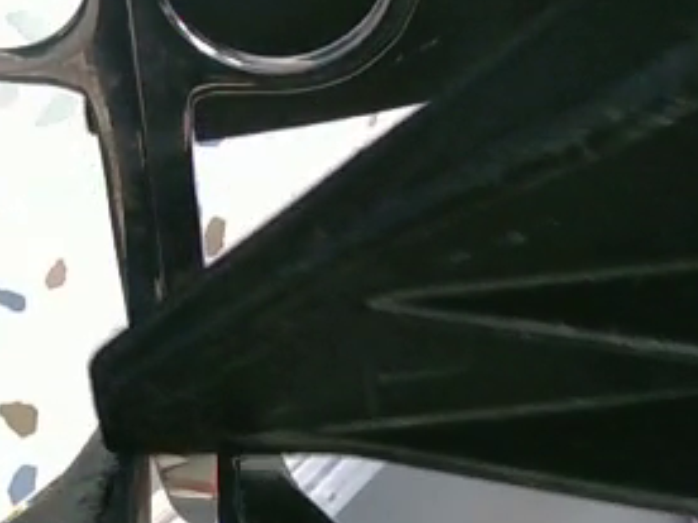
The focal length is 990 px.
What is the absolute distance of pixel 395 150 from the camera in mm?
92

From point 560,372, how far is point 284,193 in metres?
0.303

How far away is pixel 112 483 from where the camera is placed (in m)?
0.105

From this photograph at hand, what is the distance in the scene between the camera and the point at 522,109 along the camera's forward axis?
0.083m

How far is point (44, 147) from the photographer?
1.021ft

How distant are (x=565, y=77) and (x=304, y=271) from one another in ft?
0.099

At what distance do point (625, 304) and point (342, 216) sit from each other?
0.099 ft

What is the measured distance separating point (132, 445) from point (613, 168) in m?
0.061

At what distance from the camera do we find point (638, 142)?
9.0 cm

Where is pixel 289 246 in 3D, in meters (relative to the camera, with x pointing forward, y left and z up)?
(0.096, 0.006, 0.001)

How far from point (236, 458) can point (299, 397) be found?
0.012 meters

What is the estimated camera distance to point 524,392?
0.372ft

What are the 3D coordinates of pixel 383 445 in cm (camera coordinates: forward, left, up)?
(11.3, -0.4, -2.1)

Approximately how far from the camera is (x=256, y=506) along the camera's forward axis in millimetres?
99

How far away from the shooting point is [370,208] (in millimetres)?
91

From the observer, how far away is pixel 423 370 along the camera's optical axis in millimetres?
108

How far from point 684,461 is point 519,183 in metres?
0.043

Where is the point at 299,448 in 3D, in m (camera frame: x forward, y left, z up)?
(0.115, 0.006, -0.022)
